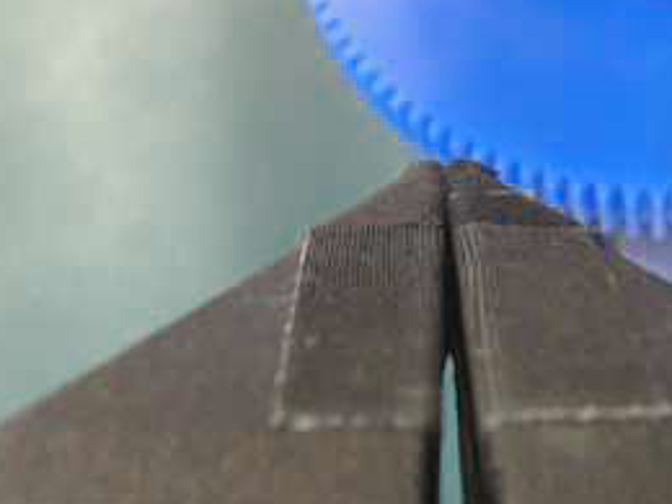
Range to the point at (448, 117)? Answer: roughly 0.294 m
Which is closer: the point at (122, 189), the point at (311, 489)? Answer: the point at (311, 489)
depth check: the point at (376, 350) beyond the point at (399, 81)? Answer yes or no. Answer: no
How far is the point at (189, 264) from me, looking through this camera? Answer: roughly 0.346 m
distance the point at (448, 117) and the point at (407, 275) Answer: roughly 0.176 m
